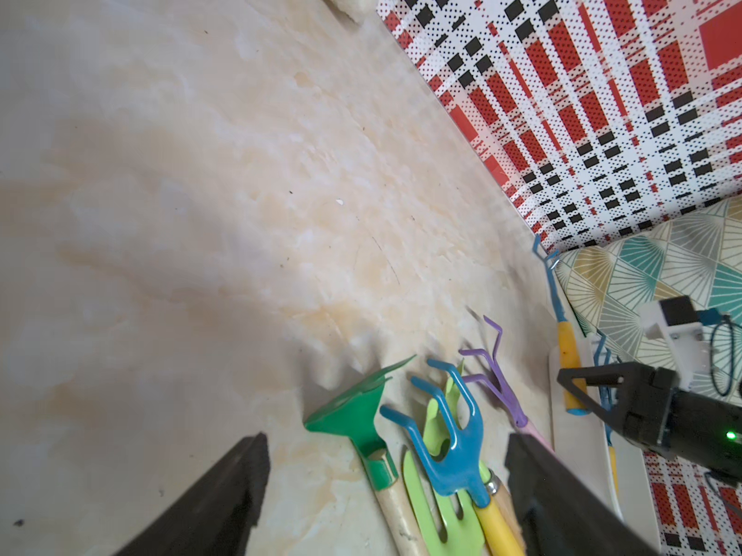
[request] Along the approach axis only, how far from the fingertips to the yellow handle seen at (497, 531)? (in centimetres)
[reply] 7.4
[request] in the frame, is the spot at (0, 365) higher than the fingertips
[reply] yes
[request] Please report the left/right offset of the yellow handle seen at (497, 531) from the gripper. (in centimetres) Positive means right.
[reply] 8.9
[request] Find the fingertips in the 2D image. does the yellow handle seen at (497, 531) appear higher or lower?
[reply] lower
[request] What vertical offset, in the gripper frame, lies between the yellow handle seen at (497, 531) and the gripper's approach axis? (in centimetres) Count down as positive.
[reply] 19.7
